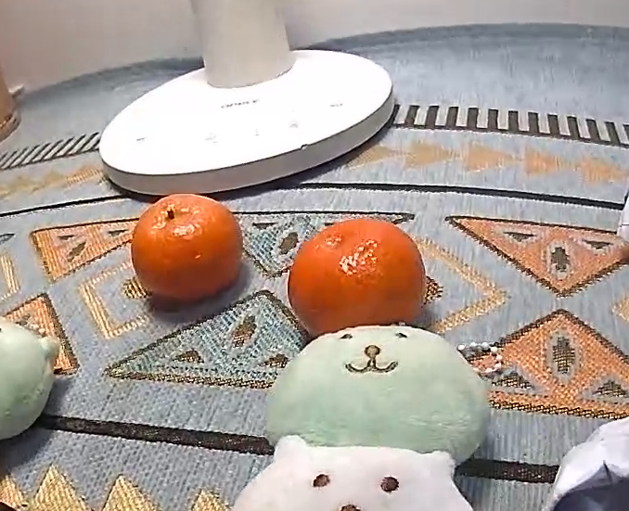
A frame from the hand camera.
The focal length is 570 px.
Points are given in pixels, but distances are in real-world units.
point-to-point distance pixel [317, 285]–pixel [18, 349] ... 0.095 meters
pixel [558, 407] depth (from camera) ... 0.144 meters
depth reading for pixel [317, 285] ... 0.160 meters
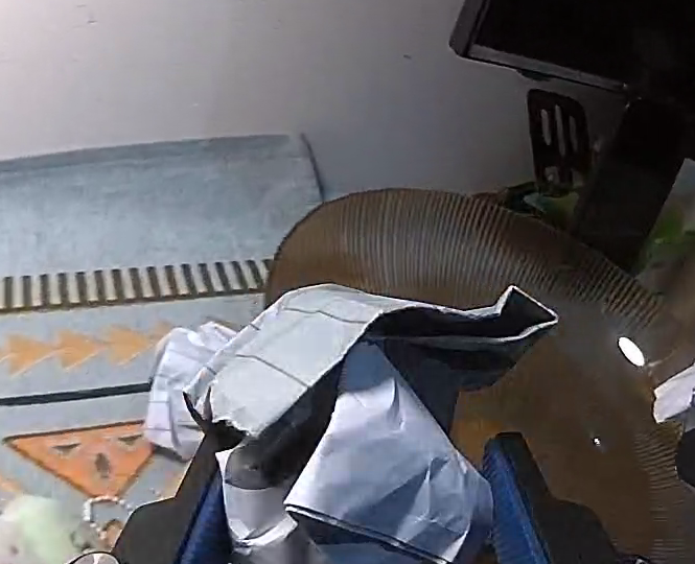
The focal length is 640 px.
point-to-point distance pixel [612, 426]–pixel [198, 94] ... 0.329 meters
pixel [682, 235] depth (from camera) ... 0.493 meters
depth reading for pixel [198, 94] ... 0.393 meters
